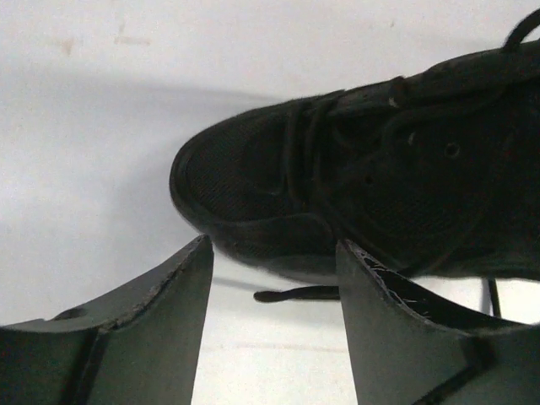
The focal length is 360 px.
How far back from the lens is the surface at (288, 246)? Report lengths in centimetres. The surface at (288, 246) lies at roughly 15.3 centimetres from the camera.
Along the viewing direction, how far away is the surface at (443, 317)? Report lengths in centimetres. From the viewpoint of this photo, the surface at (443, 317) is 7.0 centimetres away.
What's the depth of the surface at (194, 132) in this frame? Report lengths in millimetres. Along the camera's viewing axis, the surface at (194, 132) is 236 millimetres out.
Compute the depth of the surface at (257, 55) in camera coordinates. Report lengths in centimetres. Along the camera's viewing axis, the surface at (257, 55) is 24.6 centimetres out.
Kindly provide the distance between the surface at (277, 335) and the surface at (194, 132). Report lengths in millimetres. The distance separating the surface at (277, 335) and the surface at (194, 132) is roughly 136 millimetres.
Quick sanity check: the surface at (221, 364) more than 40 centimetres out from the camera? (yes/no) No.
